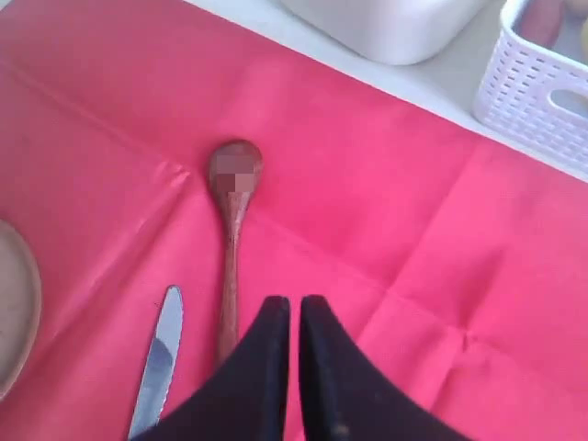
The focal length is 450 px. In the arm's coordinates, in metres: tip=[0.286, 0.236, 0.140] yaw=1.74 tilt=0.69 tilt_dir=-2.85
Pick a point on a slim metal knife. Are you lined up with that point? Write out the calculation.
Slim metal knife: pixel (158, 372)
Going straight down, the gripper lands at: (314, 343)
Offset right in the image ≈ -0.091 m
Offset up in the image ≈ -0.017 m
Image right, in the arm's axes = (cos(yaw), sin(yaw)) = (cos(1.74), sin(1.74)) = (-0.168, 0.986)
Image up, in the arm's axes = (-sin(yaw), cos(yaw)) = (-0.986, -0.168)
Move = offset right * image right + offset up * image up = -0.091 * (-0.168, 0.986) + (-0.017) * (-0.986, -0.168) = (0.032, -0.087) m
New position = tip + move = (0.286, 0.236) + (0.032, -0.087) = (0.318, 0.149) m
Length of the move = sqrt(0.032^2 + (-0.087)^2) = 0.093 m
Lined up (within 0.02 m)? 0.093 >= 0.02, so no
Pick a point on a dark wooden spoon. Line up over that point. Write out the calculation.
Dark wooden spoon: pixel (235, 165)
Going straight down, the gripper lands at: (314, 343)
Offset right in the image ≈ -0.053 m
Offset up in the image ≈ 0.115 m
Image right, in the arm's axes = (cos(yaw), sin(yaw)) = (cos(1.74), sin(1.74)) = (-0.168, 0.986)
Image up, in the arm's axes = (-sin(yaw), cos(yaw)) = (-0.986, -0.168)
Move = offset right * image right + offset up * image up = -0.053 * (-0.168, 0.986) + 0.115 * (-0.986, -0.168) = (-0.104, -0.072) m
New position = tip + move = (0.286, 0.236) + (-0.104, -0.072) = (0.182, 0.164) m
Length of the move = sqrt((-0.104)^2 + (-0.072)^2) = 0.126 m
Already lined up (within 0.02 m)? 0.126 >= 0.02, so no
